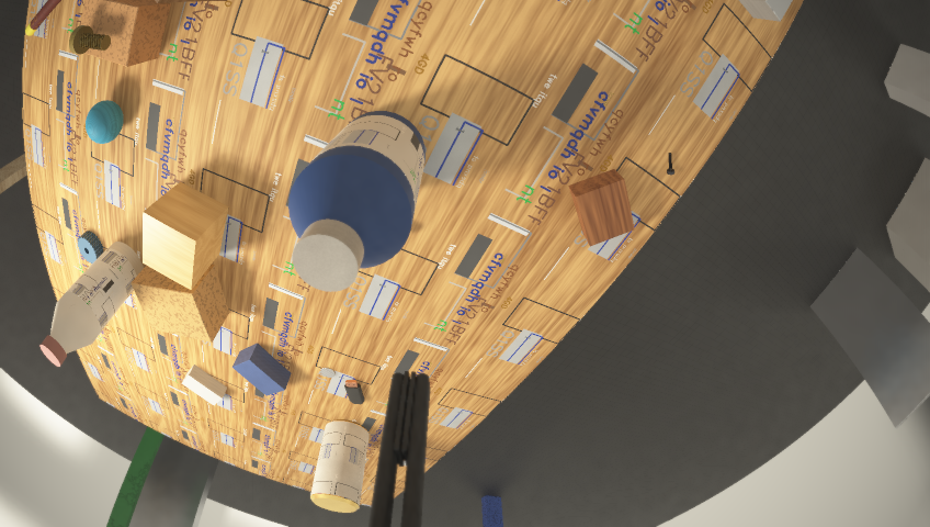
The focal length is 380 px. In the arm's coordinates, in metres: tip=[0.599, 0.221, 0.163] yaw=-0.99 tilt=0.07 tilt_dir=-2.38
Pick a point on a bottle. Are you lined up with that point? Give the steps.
Bottle: pixel (356, 200)
Spot straight below the gripper: (436, 162)
Offset right in the image ≈ -0.031 m
Offset up in the image ≈ 0.025 m, ignoring height (the point only appears below the landing spot because of the viewpoint)
Image right, in the arm's axes = (cos(yaw), sin(yaw)) = (cos(-0.99), sin(-0.99)) = (0.549, -0.836)
Image up, in the arm's axes = (-sin(yaw), cos(yaw)) = (0.836, 0.549)
Move = offset right × image right + offset up × image up = -0.031 × (0.549, -0.836) + 0.025 × (0.836, 0.549) = (0.004, 0.040) m
Goal = tip + move = (0.599, 0.221) + (0.004, 0.040) = (0.603, 0.261) m
Distance to move = √(0.004² + 0.040²) = 0.040 m
Lined up (within 0.02 m)? 0.040 ≥ 0.02, so no
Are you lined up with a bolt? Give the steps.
Bolt: pixel (670, 165)
Spot straight below the gripper: (436, 162)
Offset right in the image ≈ 0.191 m
Offset up in the image ≈ 0.005 m
Image right, in the arm's axes = (cos(yaw), sin(yaw)) = (cos(-0.99), sin(-0.99)) = (0.549, -0.836)
Image up, in the arm's axes = (-sin(yaw), cos(yaw)) = (0.836, 0.549)
Move = offset right × image right + offset up × image up = 0.191 × (0.549, -0.836) + 0.005 × (0.836, 0.549) = (0.109, -0.157) m
Goal = tip + move = (0.599, 0.221) + (0.109, -0.157) = (0.708, 0.064) m
Distance to move = √(0.109² + (-0.157)²) = 0.191 m
Lined up (within 0.02 m)? 0.191 ≥ 0.02, so no
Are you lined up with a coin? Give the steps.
Coin: pixel (328, 372)
Spot straight below the gripper: (436, 162)
Offset right in the image ≈ -0.144 m
Offset up in the image ≈ -0.247 m
Image right, in the arm's axes = (cos(yaw), sin(yaw)) = (cos(-0.99), sin(-0.99)) = (0.549, -0.836)
Image up, in the arm's axes = (-sin(yaw), cos(yaw)) = (0.836, 0.549)
Move = offset right × image right + offset up × image up = -0.144 × (0.549, -0.836) + (-0.247) × (0.836, 0.549) = (-0.286, -0.015) m
Goal = tip + move = (0.599, 0.221) + (-0.286, -0.015) = (0.313, 0.206) m
Distance to move = √((-0.286)² + (-0.015)²) = 0.286 m
Lined up (within 0.02 m)? 0.286 ≥ 0.02, so no
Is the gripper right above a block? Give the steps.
Block: pixel (602, 206)
Spot straight below the gripper: (436, 162)
Offset right in the image ≈ 0.126 m
Offset up in the image ≈ -0.028 m
Image right, in the arm's axes = (cos(yaw), sin(yaw)) = (cos(-0.99), sin(-0.99)) = (0.549, -0.836)
Image up, in the arm's axes = (-sin(yaw), cos(yaw)) = (0.836, 0.549)
Move = offset right × image right + offset up × image up = 0.126 × (0.549, -0.836) + (-0.028) × (0.836, 0.549) = (0.046, -0.121) m
Goal = tip + move = (0.599, 0.221) + (0.046, -0.121) = (0.645, 0.100) m
Distance to move = √(0.046² + (-0.121)²) = 0.129 m
Lined up (within 0.02 m)? 0.129 ≥ 0.02, so no
